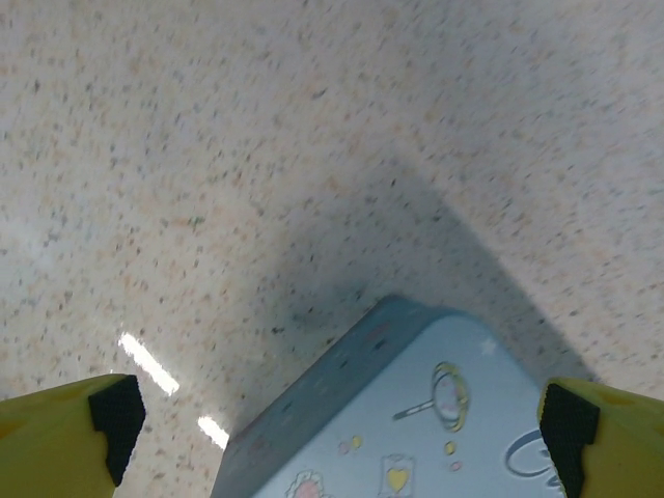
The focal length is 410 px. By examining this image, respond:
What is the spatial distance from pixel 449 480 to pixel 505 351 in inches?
1.81

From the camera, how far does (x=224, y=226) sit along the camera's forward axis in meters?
0.20

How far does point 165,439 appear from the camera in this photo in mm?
193

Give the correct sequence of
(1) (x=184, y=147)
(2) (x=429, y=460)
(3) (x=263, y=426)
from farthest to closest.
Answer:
(1) (x=184, y=147)
(3) (x=263, y=426)
(2) (x=429, y=460)

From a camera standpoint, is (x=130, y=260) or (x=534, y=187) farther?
(x=534, y=187)

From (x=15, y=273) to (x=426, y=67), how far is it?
0.23 metres

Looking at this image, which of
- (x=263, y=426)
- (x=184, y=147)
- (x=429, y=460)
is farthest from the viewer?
(x=184, y=147)

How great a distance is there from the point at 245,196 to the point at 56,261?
9.4cm

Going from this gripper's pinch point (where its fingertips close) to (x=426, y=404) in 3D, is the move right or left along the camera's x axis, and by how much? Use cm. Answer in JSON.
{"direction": "right", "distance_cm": 2.9}

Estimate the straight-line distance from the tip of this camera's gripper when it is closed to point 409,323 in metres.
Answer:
0.06

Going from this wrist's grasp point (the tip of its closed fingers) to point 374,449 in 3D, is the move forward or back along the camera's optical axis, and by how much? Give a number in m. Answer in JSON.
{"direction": "forward", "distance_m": 0.034}

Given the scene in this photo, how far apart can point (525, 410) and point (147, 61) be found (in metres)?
0.22

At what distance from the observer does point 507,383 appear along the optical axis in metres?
0.13

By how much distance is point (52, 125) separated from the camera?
7.45 inches

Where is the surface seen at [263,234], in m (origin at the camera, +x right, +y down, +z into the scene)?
(-0.034, -0.007, 0.199)

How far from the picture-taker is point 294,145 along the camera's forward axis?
0.661 feet

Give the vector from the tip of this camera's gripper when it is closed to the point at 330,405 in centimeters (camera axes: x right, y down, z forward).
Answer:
(-0.2, 1.9, 4.4)

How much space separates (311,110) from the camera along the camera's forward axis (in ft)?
0.67

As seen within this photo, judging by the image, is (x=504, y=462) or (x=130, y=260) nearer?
(x=504, y=462)

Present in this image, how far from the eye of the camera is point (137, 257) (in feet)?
0.63

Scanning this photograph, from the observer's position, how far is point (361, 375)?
139 millimetres

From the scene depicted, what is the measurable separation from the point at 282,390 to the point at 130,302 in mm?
85

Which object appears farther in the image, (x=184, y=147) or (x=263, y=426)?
(x=184, y=147)

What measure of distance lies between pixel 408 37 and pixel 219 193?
12.6cm

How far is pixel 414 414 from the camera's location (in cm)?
12.8

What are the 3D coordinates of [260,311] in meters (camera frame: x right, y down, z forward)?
(-0.035, 0.031, 0.199)

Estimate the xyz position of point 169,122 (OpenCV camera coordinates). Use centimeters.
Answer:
(-7.9, -6.1, 19.5)
